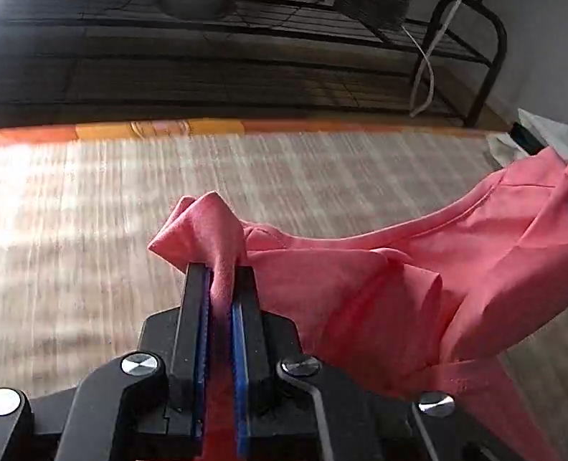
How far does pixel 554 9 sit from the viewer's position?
3.878ft

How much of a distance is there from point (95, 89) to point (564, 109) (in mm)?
1437

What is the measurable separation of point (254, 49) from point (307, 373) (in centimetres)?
134.5

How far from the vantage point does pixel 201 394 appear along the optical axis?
0.264 ft

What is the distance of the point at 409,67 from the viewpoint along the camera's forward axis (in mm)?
1464

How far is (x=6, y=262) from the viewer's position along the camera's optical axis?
244 millimetres

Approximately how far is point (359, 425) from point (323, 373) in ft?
0.052

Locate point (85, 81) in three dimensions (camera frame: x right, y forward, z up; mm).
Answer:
(-482, 959, 360)

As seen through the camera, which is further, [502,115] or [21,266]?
[502,115]

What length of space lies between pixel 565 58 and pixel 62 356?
62.31 inches

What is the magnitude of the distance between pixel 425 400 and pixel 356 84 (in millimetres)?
1335

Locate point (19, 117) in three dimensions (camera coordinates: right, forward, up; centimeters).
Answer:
(-56.8, 80.7, 23.4)

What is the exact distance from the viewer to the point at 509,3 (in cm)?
136.9

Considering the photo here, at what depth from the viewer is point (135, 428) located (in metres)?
0.070

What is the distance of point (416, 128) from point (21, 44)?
3.620ft

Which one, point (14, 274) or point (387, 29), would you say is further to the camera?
point (387, 29)

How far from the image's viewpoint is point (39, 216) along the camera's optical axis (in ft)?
0.904

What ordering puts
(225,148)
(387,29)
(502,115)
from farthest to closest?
(502,115) → (387,29) → (225,148)

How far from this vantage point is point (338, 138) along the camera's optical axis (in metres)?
0.438

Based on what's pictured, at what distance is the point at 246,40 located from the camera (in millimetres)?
1298

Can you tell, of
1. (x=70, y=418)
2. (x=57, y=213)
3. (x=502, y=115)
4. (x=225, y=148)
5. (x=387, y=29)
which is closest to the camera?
(x=70, y=418)

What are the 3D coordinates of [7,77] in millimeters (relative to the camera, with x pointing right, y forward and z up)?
(-679, 891, 366)

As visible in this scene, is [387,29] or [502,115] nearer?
[387,29]
